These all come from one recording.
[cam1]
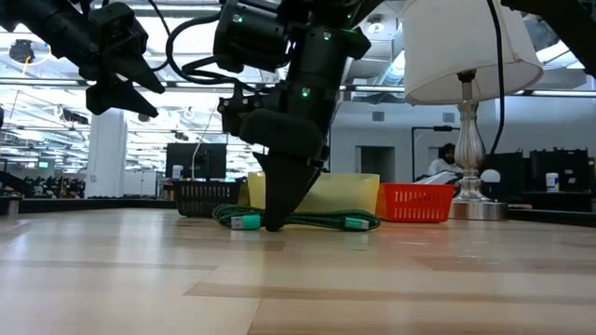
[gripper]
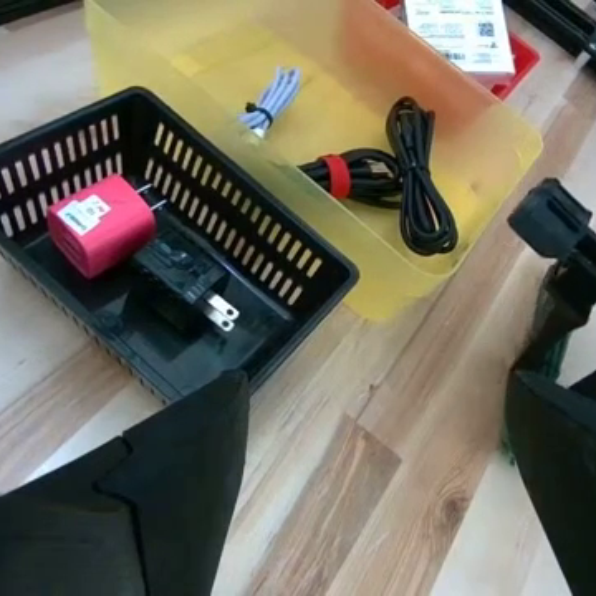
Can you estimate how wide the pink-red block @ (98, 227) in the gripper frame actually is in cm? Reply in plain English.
Measured across, the pink-red block @ (98, 227) in the gripper frame comes to 4.6 cm.
